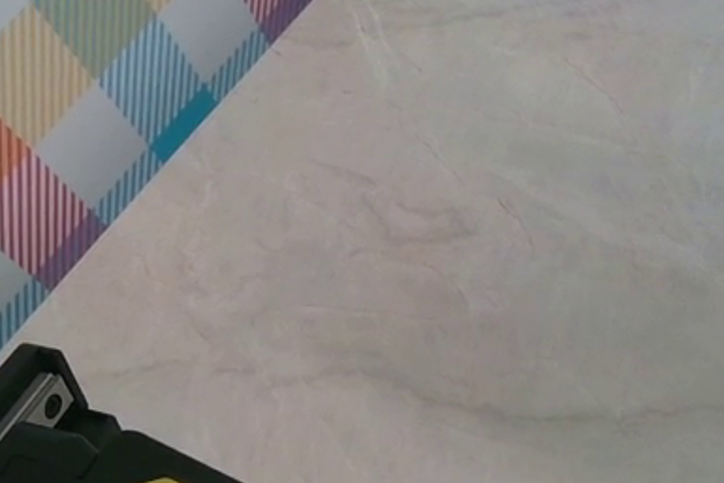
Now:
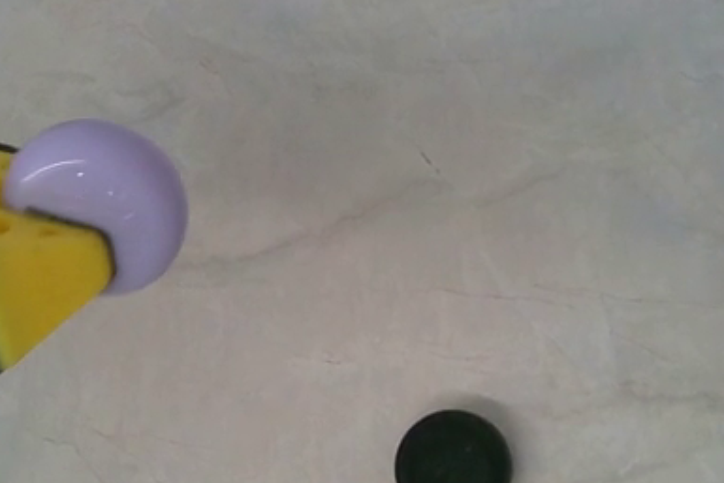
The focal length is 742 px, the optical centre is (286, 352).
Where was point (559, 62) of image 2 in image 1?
out of view
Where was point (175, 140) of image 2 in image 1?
[460, 271]
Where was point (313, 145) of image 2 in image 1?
[622, 324]
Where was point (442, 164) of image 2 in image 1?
out of view
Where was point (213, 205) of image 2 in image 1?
[496, 351]
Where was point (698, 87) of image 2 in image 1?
out of view
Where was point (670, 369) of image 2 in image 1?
out of view
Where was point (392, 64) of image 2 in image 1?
out of view
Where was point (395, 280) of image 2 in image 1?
out of view
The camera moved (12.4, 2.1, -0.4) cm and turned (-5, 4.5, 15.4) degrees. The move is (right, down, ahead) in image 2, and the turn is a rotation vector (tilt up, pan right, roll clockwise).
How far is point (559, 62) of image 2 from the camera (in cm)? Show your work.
In image 1: out of view, so can't triangulate
Depth ≈ 35.9 cm
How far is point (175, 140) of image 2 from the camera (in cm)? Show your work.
In image 1: (460, 271)
Lens distortion: small
With the camera's turn undone = (460, 271) rotated by (5, -4.5, -15.4) degrees = (366, 171)
Shift in x = 366 − 175 = 191 px
Pixels from centre = 366 − 286 = 80 px
Depth = (focal length × move right − pixels from centre × move ahead) / shift = (742 × 12.4 − 80 × (-0.4)) / 191 = (9200.8 − (-32)) / 191 = 9232.8 / 191 = 48.3 cm
